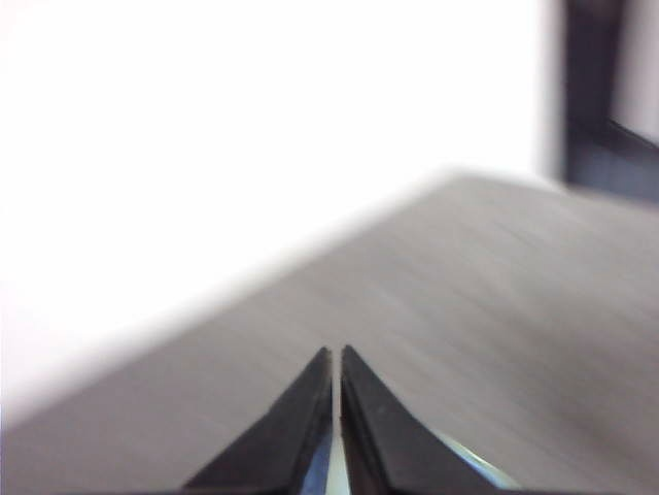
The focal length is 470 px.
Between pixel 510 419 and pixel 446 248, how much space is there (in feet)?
1.31

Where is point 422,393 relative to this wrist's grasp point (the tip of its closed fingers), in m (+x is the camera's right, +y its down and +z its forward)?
(0.104, 0.149, 0.455)

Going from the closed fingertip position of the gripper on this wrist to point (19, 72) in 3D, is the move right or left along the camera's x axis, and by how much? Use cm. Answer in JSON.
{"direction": "left", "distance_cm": 35.3}

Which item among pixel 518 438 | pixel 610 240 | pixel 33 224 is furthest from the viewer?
pixel 610 240

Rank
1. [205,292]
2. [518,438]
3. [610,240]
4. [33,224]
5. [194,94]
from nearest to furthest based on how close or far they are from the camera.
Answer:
[518,438] < [33,224] < [194,94] < [205,292] < [610,240]

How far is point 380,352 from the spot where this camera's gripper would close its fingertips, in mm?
544

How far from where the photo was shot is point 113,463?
1.733 ft

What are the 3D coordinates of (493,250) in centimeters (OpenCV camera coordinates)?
(28.7, 0.4, 86.0)

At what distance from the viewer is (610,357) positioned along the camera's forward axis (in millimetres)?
605

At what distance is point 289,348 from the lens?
26.57 inches

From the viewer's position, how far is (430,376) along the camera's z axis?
23.61 inches

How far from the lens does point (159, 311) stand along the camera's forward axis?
73.5cm

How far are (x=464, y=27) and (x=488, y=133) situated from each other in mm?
241

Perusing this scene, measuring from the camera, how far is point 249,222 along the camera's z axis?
2.600ft

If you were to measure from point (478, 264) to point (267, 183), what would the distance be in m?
0.39

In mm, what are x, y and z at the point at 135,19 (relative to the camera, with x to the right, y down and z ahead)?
(-247, -280, 575)

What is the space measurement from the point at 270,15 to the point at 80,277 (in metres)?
0.46

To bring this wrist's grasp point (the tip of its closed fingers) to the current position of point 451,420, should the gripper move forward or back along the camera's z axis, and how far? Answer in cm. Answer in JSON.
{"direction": "forward", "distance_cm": 41.6}

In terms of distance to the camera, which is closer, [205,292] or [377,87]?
[205,292]

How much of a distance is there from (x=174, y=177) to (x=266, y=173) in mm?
154

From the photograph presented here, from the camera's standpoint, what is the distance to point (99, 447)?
550 millimetres

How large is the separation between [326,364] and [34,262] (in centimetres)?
61.4

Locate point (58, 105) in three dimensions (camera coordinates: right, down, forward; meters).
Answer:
(-0.329, -0.168, 0.554)

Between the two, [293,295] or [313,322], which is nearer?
[313,322]

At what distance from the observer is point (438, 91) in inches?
37.98

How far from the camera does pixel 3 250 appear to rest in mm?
568

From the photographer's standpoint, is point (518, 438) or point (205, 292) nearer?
point (518, 438)
